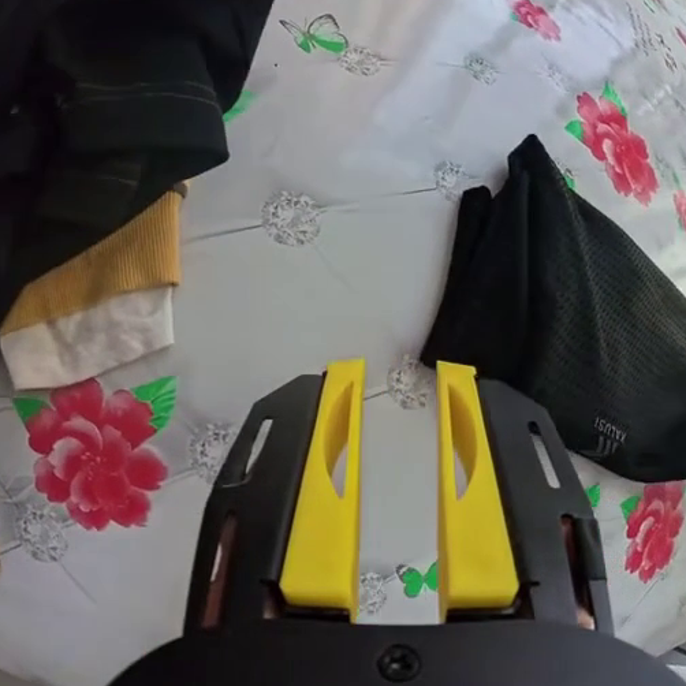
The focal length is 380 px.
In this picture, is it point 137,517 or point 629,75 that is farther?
point 629,75

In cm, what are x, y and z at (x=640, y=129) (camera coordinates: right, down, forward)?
(39.5, -30.9, 37.9)

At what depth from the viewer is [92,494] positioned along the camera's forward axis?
19.3cm

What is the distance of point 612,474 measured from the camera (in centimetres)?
30.0

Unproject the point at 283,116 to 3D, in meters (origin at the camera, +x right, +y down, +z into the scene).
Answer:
(-0.046, -0.158, 0.245)

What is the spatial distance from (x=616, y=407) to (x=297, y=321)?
0.920ft

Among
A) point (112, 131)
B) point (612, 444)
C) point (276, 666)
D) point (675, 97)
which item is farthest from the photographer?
point (675, 97)

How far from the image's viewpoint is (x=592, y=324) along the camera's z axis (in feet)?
0.877

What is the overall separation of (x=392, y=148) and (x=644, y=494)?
1.406 feet

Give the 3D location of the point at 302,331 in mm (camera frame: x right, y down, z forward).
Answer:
(-25, -7, 235)

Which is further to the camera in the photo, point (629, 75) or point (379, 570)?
point (629, 75)

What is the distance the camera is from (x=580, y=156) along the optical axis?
1.073ft

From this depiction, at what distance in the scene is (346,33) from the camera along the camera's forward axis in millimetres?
269

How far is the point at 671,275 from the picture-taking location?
1.175ft

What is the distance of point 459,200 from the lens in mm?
275

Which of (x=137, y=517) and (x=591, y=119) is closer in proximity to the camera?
(x=137, y=517)

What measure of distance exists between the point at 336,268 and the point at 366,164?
0.082 meters

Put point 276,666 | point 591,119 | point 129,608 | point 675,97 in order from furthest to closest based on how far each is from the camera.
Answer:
1. point 675,97
2. point 591,119
3. point 129,608
4. point 276,666

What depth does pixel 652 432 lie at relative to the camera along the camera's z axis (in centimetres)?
29.3

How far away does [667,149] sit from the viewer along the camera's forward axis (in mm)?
398

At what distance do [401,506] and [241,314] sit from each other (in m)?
0.159

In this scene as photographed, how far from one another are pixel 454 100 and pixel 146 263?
10.83 inches

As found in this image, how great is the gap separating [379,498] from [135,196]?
22.2cm
